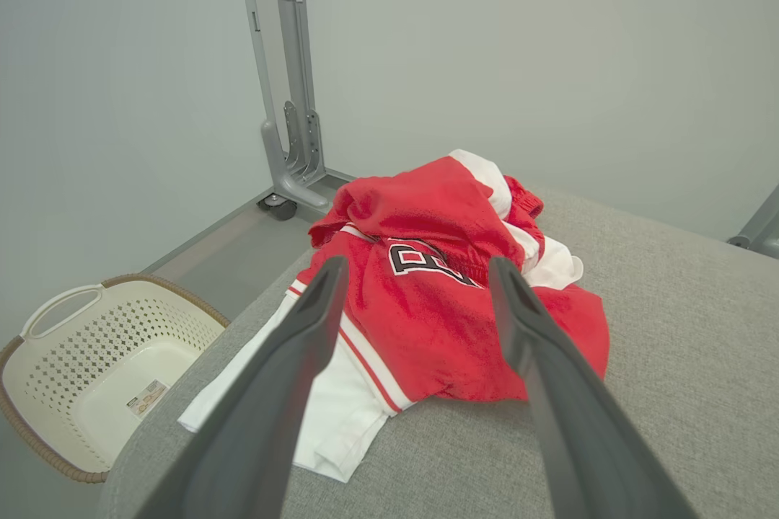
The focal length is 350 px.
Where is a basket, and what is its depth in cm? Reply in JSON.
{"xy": [83, 353], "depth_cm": 49.4}
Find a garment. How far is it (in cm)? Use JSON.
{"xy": [443, 288], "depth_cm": 21.9}
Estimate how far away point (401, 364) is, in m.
0.211
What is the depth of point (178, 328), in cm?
56.6
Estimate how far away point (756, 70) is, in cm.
43.5
